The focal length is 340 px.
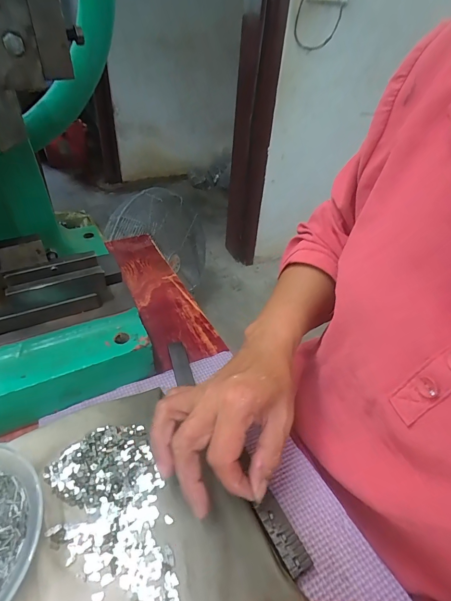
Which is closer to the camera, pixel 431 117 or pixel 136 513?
pixel 431 117

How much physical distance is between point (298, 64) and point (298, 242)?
105.7cm

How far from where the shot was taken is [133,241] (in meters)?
0.576

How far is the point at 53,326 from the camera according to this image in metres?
0.333

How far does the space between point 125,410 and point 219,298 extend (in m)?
1.295

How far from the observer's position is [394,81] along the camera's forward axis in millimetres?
255

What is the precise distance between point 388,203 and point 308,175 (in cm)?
152.8

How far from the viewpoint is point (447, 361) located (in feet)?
0.633

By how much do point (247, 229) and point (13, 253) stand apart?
1446 millimetres

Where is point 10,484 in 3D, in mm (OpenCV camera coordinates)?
(-155, 133, 244)

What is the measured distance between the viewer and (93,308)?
347mm

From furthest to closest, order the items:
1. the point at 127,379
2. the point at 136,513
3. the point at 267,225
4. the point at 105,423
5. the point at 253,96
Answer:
1. the point at 267,225
2. the point at 253,96
3. the point at 127,379
4. the point at 105,423
5. the point at 136,513

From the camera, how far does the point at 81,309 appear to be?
34.0cm

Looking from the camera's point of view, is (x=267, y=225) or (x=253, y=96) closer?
(x=253, y=96)

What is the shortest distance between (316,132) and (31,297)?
1500mm

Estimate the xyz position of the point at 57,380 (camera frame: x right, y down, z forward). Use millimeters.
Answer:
(-152, 72, 304)

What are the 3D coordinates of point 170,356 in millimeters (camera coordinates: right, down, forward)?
(-62, 63, 381)

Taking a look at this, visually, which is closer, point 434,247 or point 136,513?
point 434,247

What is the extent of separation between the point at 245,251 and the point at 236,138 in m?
0.624

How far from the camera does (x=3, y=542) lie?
22.0 centimetres

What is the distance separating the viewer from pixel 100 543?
248 millimetres

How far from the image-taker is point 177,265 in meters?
1.247

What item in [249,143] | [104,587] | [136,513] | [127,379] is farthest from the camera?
[249,143]
